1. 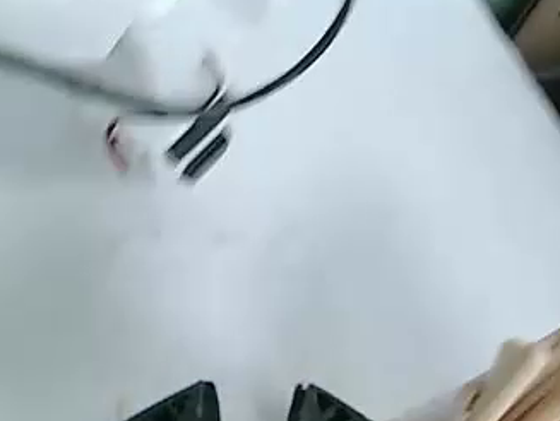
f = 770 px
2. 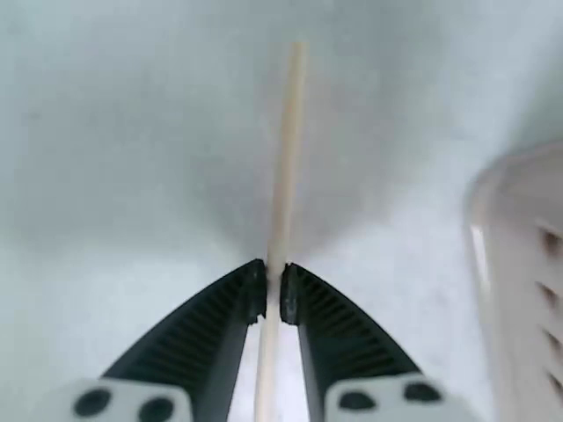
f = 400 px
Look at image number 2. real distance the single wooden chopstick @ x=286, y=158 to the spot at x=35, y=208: 0.081 m
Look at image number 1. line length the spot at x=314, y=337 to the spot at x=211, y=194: 0.084 m
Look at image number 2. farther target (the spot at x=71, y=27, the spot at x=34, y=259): the spot at x=34, y=259
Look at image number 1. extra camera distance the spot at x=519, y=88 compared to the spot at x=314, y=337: 0.148 m
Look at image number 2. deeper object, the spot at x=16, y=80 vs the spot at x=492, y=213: the spot at x=492, y=213
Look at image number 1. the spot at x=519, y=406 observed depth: 0.211 m
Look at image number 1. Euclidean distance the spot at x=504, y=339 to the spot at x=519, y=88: 0.180 m
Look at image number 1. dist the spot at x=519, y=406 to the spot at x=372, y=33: 0.304 m
